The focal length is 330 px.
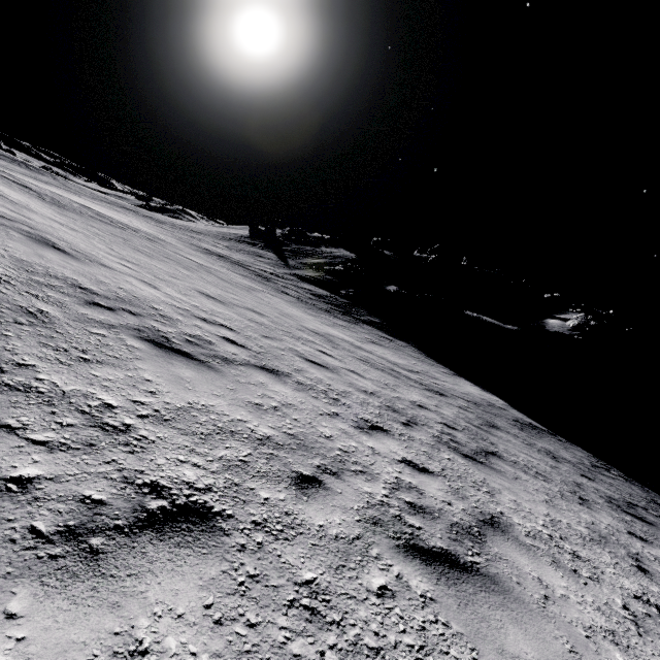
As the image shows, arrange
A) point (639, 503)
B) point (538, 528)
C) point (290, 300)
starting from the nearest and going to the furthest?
1. point (538, 528)
2. point (639, 503)
3. point (290, 300)

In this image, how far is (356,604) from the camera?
83.3 inches

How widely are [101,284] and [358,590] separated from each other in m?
6.25

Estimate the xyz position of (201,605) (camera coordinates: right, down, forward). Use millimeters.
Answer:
(-649, 1394, 1667)

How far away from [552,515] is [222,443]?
5880 mm

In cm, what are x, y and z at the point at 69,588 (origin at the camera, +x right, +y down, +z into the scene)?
(-115, 115, 146)

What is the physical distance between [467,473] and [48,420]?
230 inches

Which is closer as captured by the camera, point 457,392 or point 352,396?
point 352,396

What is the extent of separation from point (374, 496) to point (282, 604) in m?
1.82

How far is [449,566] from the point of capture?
2953 mm

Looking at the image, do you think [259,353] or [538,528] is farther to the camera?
[259,353]

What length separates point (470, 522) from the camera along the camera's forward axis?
4.00 m

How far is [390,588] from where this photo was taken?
238 cm

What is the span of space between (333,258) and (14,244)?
124ft

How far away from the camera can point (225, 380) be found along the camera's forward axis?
4.64 meters

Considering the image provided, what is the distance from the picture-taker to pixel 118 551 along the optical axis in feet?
5.62

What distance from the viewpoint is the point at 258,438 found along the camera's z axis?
3527mm

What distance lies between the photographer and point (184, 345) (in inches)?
204

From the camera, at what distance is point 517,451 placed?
965 cm

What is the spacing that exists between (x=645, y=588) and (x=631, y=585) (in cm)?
32

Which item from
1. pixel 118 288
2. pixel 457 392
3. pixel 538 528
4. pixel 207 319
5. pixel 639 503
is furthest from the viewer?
pixel 457 392

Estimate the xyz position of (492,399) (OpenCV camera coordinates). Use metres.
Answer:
(8.31, 3.56, 16.89)
